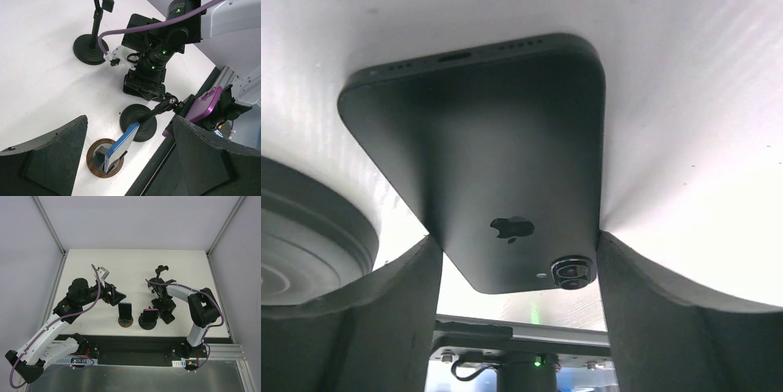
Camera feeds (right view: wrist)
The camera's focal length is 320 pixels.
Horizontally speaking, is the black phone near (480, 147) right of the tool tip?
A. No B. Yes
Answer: A.
